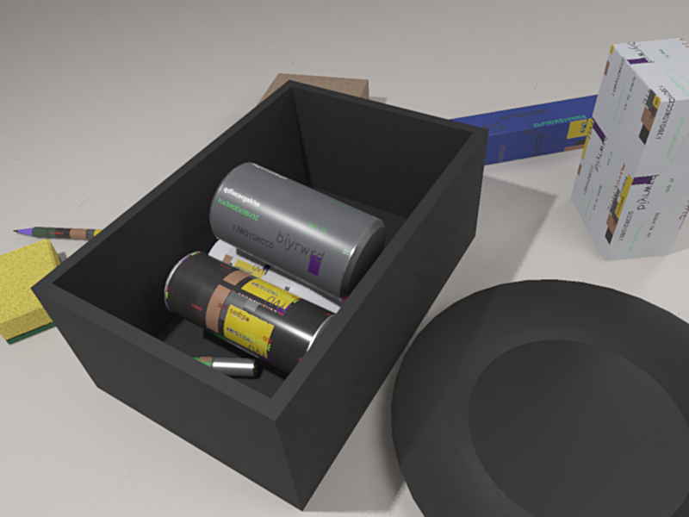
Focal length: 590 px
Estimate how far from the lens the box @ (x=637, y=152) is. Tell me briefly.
Looking through the camera, the box @ (x=637, y=152) is about 45.2 centimetres away.
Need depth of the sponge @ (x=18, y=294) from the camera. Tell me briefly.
Along the camera's viewing axis, the sponge @ (x=18, y=294) is 50.8 centimetres out.
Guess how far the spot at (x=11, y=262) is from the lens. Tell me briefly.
The camera is separated from the spot at (x=11, y=262) by 53.8 centimetres.
